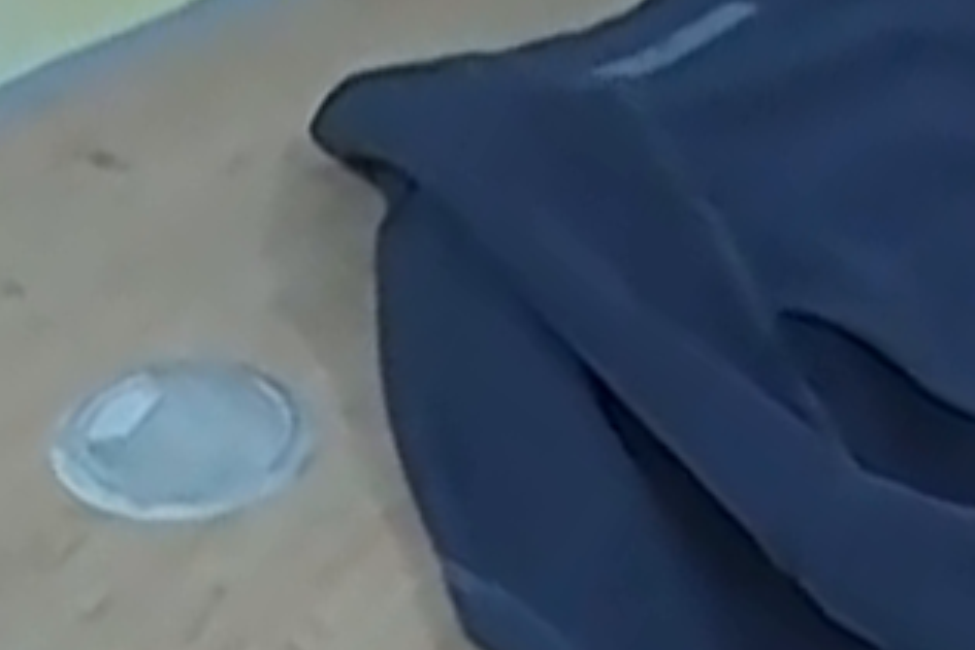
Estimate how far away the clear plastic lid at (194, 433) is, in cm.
62.6
